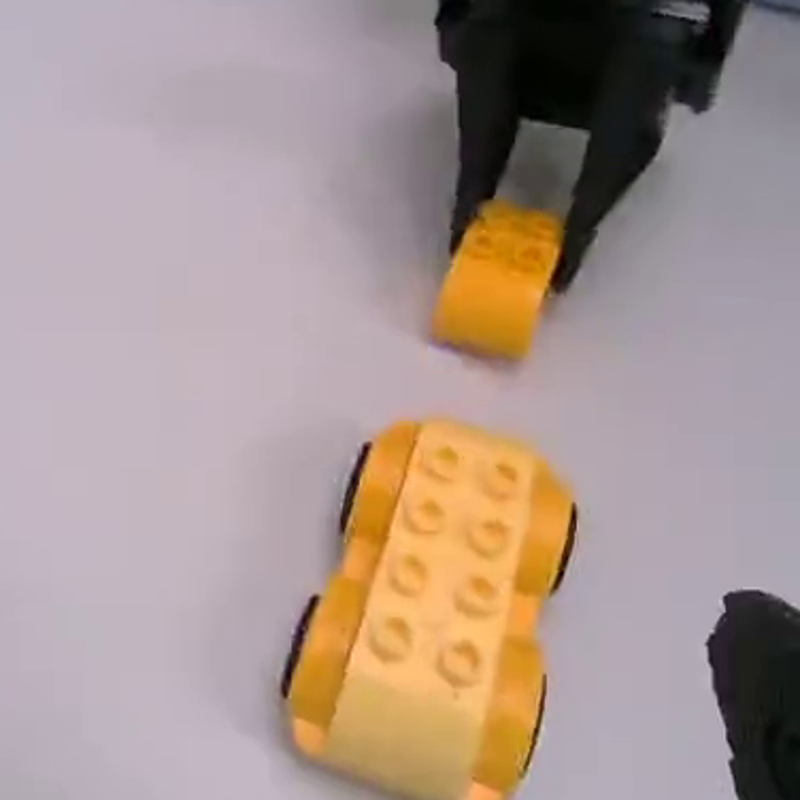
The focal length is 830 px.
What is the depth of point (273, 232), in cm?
32.1
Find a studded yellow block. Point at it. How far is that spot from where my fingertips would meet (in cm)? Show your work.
Where the fingertips would meet: pixel (314, 641), depth ≈ 9.5 cm
Studded yellow block: pixel (492, 294), depth ≈ 27.0 cm
Ahead = object depth - fingertip depth = 27.0 - 9.5 = 17.5 cm
Right of the fingertips ≈ 5.9 cm
Down from the fingertips ≈ -4.9 cm
Straight-line distance = √(ahead² + right² + down²) = √(17.5² + 5.9² + (-4.9)²) = 19.1 cm
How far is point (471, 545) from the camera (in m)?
0.20
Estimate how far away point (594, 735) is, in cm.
21.2
